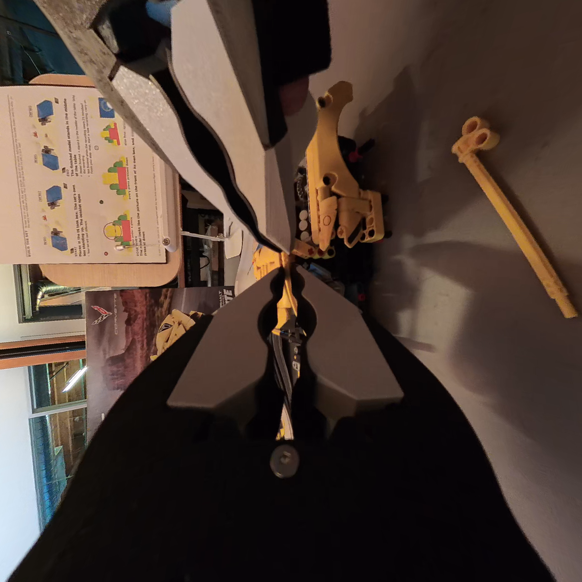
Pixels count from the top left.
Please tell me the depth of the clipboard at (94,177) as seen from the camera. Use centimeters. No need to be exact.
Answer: 41
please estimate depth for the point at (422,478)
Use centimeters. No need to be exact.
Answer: 5
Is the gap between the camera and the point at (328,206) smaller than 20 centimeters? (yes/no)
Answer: yes
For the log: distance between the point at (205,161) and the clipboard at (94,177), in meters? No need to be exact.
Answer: 0.44
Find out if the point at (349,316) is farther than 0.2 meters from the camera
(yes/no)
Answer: no
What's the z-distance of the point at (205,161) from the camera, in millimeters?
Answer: 112
